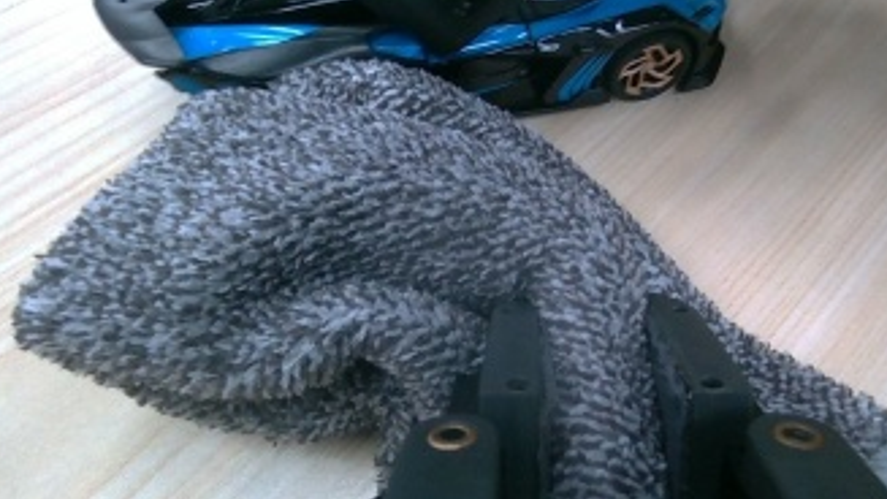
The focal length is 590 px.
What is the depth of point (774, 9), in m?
0.18
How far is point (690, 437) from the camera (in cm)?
7.2
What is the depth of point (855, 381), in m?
0.13
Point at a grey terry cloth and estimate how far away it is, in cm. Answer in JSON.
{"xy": [267, 286], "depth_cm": 7.9}
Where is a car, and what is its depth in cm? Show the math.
Position in the image: (549, 44)
Opposite edges: (123, 47), (722, 47)
Size in the image = 722 − 123 = 599 px
True size ≈ 13.8 cm
Depth = focal length × true size ÷ size in the image = 590 × 13.8 ÷ 599 = 13.6 cm
